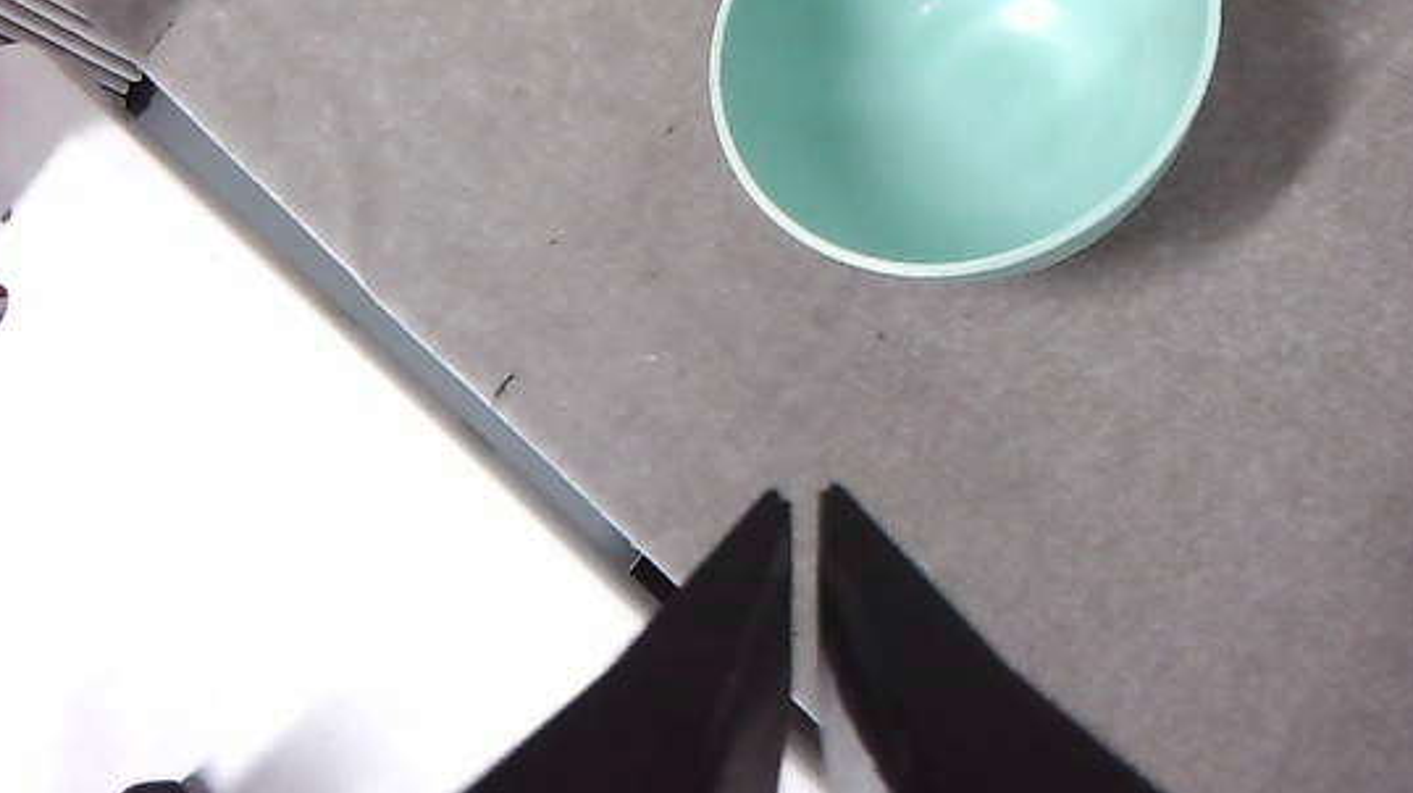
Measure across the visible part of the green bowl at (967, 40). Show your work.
True size: about 12.1 cm
Edge pixels: (710, 42), (1217, 42)
Apparent size = 1217 - 710 = 507 px
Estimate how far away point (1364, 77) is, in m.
0.294
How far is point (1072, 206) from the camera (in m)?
0.306
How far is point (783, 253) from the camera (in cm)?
33.6
